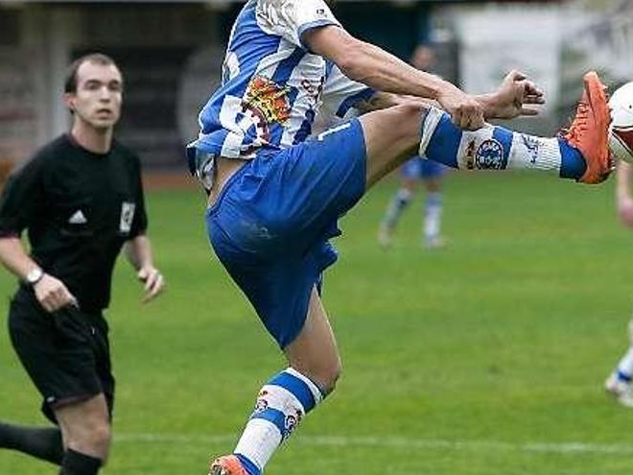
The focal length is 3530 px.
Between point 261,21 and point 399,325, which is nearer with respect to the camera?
point 261,21

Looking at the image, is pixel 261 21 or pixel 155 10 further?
pixel 155 10

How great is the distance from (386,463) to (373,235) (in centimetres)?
2701

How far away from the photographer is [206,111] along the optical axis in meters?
14.0

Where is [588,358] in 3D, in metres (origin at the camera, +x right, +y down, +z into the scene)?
(2.06, 0.92, 26.78)

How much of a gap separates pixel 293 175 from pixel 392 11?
201 feet

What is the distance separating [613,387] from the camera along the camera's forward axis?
23.1 metres

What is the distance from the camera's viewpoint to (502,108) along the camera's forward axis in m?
13.3

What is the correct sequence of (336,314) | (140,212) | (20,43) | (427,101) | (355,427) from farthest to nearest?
(20,43) > (336,314) > (355,427) > (140,212) > (427,101)

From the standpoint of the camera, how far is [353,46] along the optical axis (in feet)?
42.9

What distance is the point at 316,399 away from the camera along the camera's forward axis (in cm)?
1425

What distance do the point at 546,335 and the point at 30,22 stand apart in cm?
3986

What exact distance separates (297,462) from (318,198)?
6285mm

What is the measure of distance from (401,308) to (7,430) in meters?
15.6

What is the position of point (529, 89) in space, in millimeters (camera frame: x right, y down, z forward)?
(801, -555, 13264)

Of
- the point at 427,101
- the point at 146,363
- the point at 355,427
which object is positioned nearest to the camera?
the point at 427,101

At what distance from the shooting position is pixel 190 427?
2157 centimetres

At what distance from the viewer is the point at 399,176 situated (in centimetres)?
6660

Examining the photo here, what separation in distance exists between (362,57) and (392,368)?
13.0 meters

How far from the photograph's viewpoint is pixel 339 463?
19312 mm

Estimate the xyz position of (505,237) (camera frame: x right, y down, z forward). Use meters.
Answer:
(2.44, 0.00, 45.58)

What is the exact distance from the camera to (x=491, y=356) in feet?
88.4
